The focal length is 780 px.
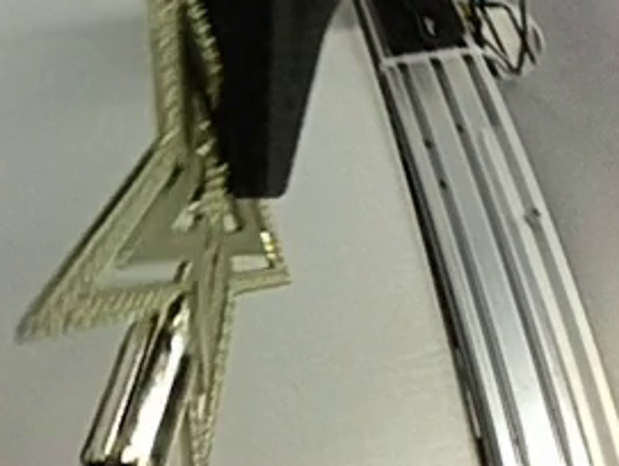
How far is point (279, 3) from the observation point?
111 mm

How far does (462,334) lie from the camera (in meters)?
0.531

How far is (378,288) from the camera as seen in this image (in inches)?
21.86

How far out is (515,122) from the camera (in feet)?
2.065

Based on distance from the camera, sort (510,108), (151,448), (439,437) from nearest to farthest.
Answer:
(151,448)
(439,437)
(510,108)

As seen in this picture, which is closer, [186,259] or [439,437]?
[186,259]

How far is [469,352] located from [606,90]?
28.6 cm

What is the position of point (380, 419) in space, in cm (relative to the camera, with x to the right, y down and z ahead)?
(4.8, 12.3, 50.6)

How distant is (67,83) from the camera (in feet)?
2.131

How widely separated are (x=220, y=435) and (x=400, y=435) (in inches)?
4.63

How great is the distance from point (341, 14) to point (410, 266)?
0.858 ft

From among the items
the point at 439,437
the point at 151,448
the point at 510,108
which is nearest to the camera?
the point at 151,448

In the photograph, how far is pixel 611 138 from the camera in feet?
2.052

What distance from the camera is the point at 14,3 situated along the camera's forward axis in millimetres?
702

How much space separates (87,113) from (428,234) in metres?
0.299

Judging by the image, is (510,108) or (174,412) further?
(510,108)

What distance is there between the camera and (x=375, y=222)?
0.583 meters

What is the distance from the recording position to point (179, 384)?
0.321 feet

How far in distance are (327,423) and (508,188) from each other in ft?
0.740

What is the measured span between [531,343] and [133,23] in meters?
0.446

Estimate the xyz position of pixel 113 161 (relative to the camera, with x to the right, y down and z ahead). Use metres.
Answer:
(-0.157, -0.057, 0.607)

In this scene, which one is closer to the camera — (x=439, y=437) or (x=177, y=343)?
(x=177, y=343)

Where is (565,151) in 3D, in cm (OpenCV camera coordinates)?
(21.1, -6.2, 61.6)
